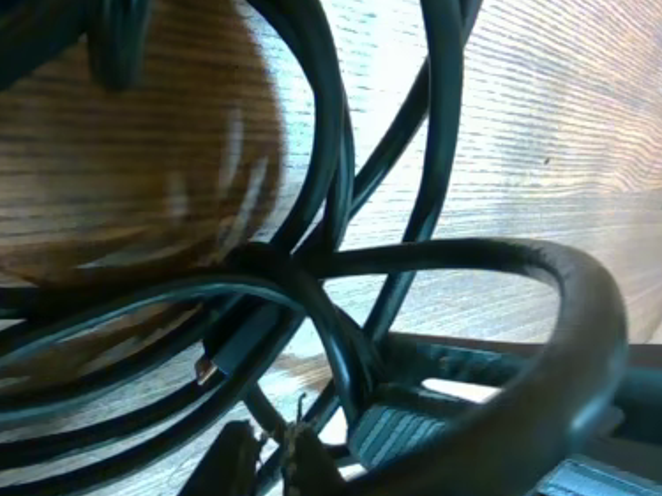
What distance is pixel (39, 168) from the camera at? 97 millimeters
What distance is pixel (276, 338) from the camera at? 134 millimeters
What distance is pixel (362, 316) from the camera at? 202 millimeters
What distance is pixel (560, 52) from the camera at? 226 millimeters
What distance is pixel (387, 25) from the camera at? 147 millimeters
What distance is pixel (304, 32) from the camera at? 114 millimeters
